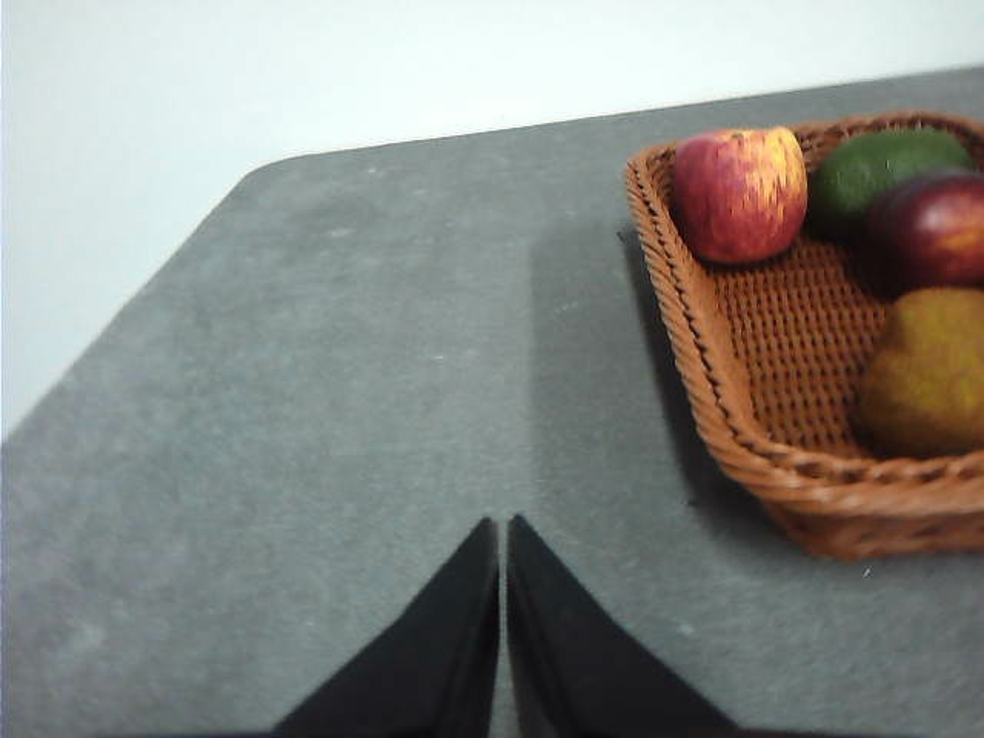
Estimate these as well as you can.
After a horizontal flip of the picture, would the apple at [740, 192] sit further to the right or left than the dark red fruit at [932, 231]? right
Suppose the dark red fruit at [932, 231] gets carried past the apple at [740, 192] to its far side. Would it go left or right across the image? left
